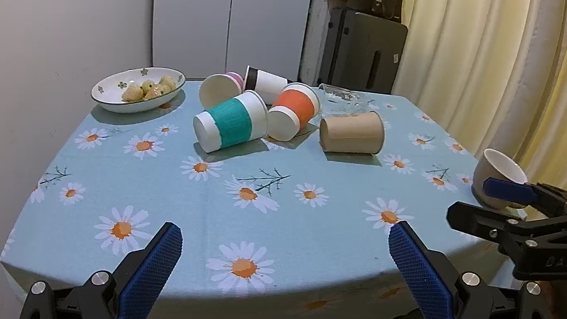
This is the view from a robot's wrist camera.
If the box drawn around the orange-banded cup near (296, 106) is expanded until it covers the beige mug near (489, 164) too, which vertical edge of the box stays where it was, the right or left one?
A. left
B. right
A
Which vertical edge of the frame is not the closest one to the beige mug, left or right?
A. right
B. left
B
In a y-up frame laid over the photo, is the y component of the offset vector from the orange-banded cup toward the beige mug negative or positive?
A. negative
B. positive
A
